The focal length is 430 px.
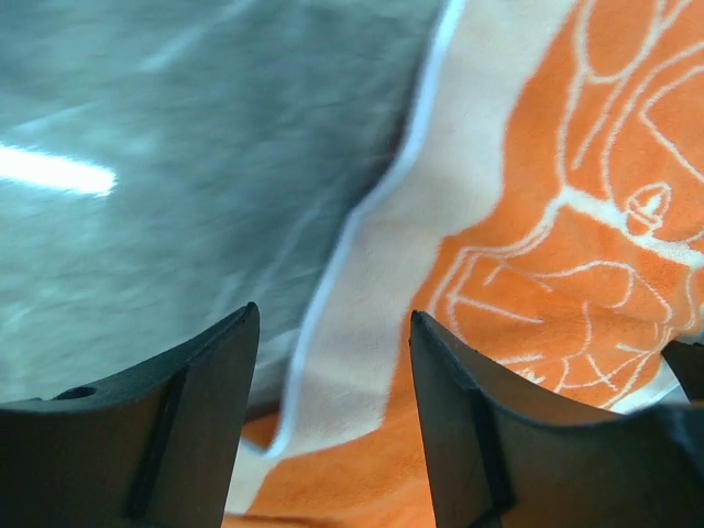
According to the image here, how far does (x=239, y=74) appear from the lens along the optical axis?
0.494ft

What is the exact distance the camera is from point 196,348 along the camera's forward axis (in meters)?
0.104

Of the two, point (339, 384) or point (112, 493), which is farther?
point (339, 384)

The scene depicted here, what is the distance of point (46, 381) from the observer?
0.182m

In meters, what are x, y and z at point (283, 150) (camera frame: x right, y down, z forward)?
(-0.026, -0.046, 0.168)

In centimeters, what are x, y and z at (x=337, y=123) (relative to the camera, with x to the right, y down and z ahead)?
(-0.5, -5.7, 17.0)

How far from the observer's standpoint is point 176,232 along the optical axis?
6.69 inches

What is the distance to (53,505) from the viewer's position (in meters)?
0.054

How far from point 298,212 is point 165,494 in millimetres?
123

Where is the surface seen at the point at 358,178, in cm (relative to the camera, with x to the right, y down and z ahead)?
(0.3, -3.8, 18.4)

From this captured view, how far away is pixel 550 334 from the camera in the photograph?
0.277 metres

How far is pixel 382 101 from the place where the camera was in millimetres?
172

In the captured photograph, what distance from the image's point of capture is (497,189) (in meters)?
0.210

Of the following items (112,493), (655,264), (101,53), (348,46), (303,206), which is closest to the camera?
(112,493)

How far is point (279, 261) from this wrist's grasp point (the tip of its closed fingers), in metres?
0.053

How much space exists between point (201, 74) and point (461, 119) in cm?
10.7

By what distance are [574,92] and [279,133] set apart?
138 millimetres

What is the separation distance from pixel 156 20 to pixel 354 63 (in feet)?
0.224

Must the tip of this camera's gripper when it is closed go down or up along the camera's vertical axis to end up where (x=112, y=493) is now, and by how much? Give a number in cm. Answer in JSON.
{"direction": "down", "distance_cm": 1.7}

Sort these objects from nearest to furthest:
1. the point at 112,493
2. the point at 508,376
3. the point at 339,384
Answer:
the point at 112,493 < the point at 508,376 < the point at 339,384

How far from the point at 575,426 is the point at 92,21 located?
0.531 ft

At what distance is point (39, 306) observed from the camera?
166mm

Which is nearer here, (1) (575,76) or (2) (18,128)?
(2) (18,128)

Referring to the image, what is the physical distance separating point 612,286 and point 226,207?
0.243 meters

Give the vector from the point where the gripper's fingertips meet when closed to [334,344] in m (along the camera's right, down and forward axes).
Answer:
(-0.002, 0.023, 0.075)

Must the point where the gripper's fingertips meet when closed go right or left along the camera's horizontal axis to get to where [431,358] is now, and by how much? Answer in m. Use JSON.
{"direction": "right", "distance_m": 0.027}

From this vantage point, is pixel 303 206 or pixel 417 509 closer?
pixel 303 206
